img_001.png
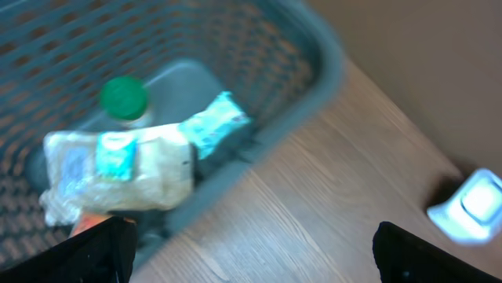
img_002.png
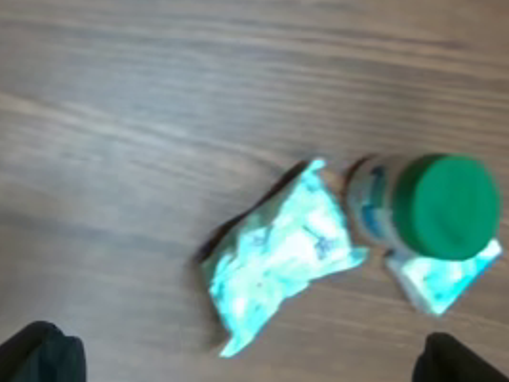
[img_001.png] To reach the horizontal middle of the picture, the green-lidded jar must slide right.
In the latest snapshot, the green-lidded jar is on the right.
